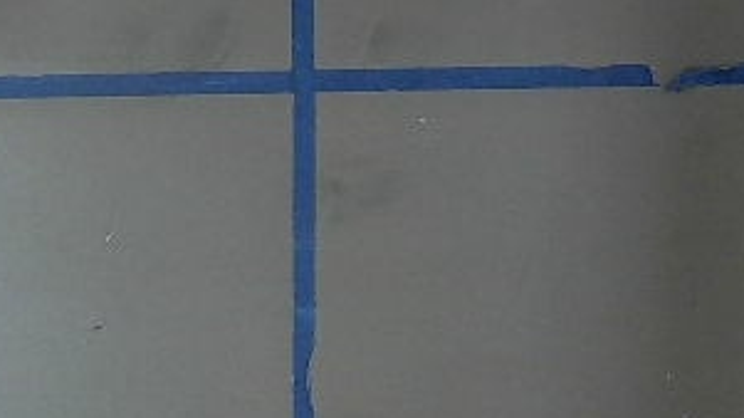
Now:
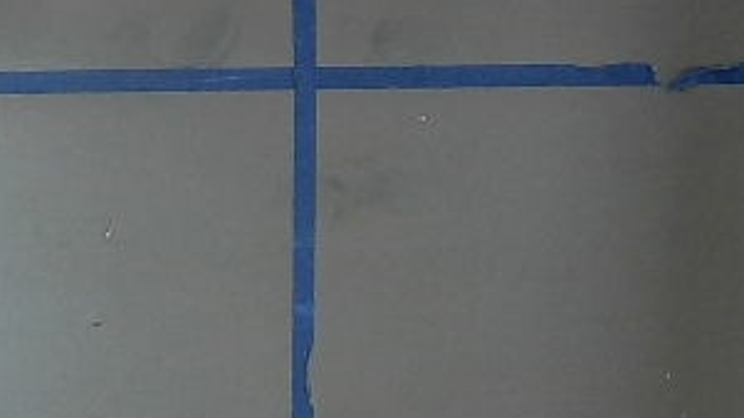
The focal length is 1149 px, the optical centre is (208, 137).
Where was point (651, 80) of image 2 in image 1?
[649, 81]
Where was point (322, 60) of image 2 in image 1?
[321, 63]
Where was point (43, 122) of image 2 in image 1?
[43, 126]
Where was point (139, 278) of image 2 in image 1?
[140, 281]
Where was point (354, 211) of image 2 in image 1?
[354, 213]
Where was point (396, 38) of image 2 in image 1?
[395, 40]
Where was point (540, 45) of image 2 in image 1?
[538, 47]
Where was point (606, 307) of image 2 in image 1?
[606, 308]
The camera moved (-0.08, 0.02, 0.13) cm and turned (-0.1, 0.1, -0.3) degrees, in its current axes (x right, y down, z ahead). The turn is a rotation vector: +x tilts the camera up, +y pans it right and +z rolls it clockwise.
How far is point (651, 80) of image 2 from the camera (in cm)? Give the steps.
In image 1: (649, 81)
Lens distortion: small
Without the rotation = (649, 81) rotated by (0.1, -0.1, 0.3) degrees = (647, 81)
Disparity in x = 647 - 651 = -4 px, too small to triangulate
Estimated depth ≈ 49.9 cm
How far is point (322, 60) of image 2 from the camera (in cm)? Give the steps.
In image 1: (321, 63)
Lens distortion: small
Without the rotation = (321, 63) rotated by (0.1, -0.1, 0.3) degrees = (319, 62)
Disparity in x = 319 - 322 = -3 px, too small to triangulate
Estimated depth ≈ 49.7 cm
